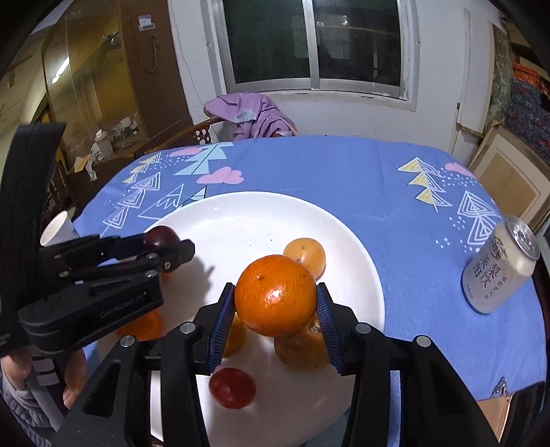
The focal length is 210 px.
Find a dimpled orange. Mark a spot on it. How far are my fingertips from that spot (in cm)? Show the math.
Where the fingertips would meet: at (278, 293), depth ~ 12.9 cm
Dimpled orange: at (275, 292), depth ~ 10.0 cm
Forward = object depth - fingertip depth = 10.0 - 12.9 = -2.9 cm
Right of the fingertips ~ -0.1 cm
Down from the fingertips ~ -0.9 cm
Straight-line distance = sqrt(forward**2 + right**2 + down**2) = sqrt((-2.9)**2 + (-0.1)**2 + (-0.9)**2) = 3.0 cm
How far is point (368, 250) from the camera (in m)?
0.211
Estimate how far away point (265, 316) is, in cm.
9.8
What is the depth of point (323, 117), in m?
1.050
